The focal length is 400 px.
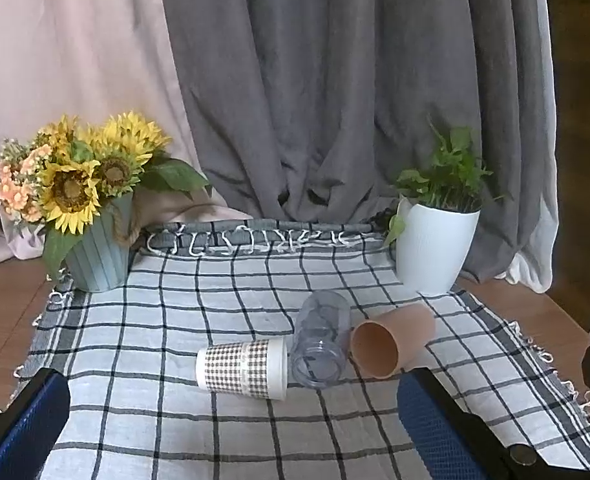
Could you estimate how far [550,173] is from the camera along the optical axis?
648mm

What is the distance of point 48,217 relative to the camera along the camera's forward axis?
0.435 m

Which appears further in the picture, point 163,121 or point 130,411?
point 163,121

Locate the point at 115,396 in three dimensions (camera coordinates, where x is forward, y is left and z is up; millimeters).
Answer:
(392, 200, -178)

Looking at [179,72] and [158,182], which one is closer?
[158,182]

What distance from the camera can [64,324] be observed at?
0.496 metres

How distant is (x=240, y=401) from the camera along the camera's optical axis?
1.366ft

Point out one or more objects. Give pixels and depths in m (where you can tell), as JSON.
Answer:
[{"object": "sunflower vase", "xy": [96, 253], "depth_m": 0.551}, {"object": "chequered paper cup", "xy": [243, 368], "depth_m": 0.395}, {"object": "checked cloth", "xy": [212, 467], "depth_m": 0.329}, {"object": "tan cup", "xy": [390, 345], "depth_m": 0.481}, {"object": "clear plastic cup", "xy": [322, 339]}, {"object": "white potted plant", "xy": [435, 240], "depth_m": 0.606}]

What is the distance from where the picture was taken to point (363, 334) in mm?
483

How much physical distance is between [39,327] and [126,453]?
0.272 metres

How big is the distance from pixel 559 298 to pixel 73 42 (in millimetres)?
999

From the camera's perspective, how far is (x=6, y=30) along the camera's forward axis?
1.521 ft

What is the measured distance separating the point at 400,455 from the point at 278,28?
2.038ft

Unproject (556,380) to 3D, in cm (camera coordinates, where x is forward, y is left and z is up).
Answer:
(45.4, -38.4, -18.9)

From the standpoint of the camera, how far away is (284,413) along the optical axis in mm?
406

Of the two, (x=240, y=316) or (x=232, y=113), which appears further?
(x=232, y=113)

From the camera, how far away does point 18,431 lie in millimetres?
65

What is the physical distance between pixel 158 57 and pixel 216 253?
37.8 cm
